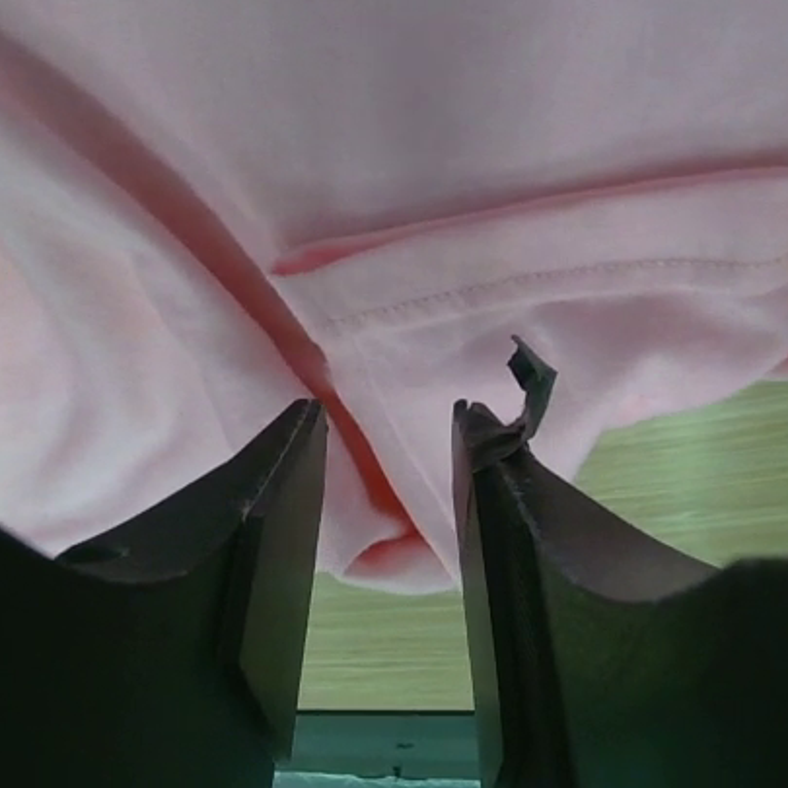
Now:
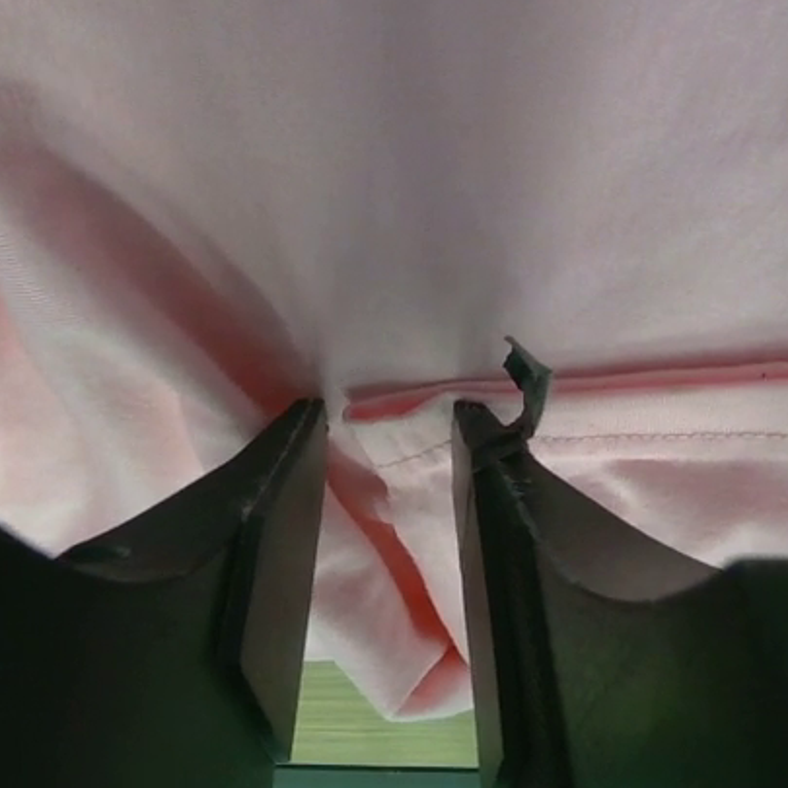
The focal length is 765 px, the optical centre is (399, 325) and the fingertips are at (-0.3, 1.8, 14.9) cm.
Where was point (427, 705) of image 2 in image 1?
[378, 573]
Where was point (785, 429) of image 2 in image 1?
[679, 252]
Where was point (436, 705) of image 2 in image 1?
[389, 575]
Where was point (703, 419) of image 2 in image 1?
[604, 248]
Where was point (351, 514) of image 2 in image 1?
[296, 373]
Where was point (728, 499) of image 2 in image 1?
[635, 333]
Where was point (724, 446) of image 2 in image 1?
[627, 278]
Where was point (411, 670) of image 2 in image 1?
[361, 534]
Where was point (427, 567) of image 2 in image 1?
[373, 431]
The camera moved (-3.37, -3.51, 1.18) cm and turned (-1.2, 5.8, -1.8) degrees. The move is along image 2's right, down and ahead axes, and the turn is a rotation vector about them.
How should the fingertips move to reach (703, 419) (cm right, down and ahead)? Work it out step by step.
In image 1: (604, 248)
Lens distortion: small
Without the rotation = (604, 248) rotated by (1.2, -5.8, 1.8) degrees = (526, 239)
Shift in y = 239 - 419 = -180 px
Pixels from centre = 239 - 325 = -86 px
Depth = (focal length · move down - pixels from centre · move ahead) / shift = (765 · (-3.51) - (-86) · 1.18) / (-180) = (-2685.15 - (-101.48)) / (-180) = -2583.67 / (-180) = 14.4 cm
Right of the camera = (x - centre x) · depth / focal length = (703 - 399) · 14.4 / 765 = 5.7 cm
Down from the camera = (y - centre y) · depth / focal length = (419 - 325) · 14.4 / 765 = 1.8 cm
Offset = (right, down, depth) - fingertips = (5.7, 1.8, 14.4) - (-0.3, 1.8, 14.9) = (6.0, 0.0, -0.5) cm
Between the fingers? no
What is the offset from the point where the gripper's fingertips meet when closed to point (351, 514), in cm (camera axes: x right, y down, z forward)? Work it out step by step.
In image 1: (296, 373)
Lens distortion: small
Without the rotation = (296, 373) rotated by (1.2, -5.8, 1.8) degrees = (215, 353)
Shift in y = 353 - 514 = -161 px
Pixels from centre = 353 - 325 = 28 px
Depth = (focal length · move down - pixels from centre · move ahead) / shift = (765 · (-3.51) - 28 · 1.18) / (-161) = (-2685.15 - 33.04) / (-161) = -2718.19 / (-161) = 16.9 cm
Right of the camera = (x - centre x) · depth / focal length = (351 - 399) · 16.9 / 765 = -1.1 cm
Down from the camera = (y - centre y) · depth / focal length = (514 - 325) · 16.9 / 765 = 4.2 cm
Offset = (right, down, depth) - fingertips = (-1.1, 4.2, 16.9) - (-0.3, 1.8, 14.9) = (-0.8, 2.4, 2.0) cm
Between the fingers? no
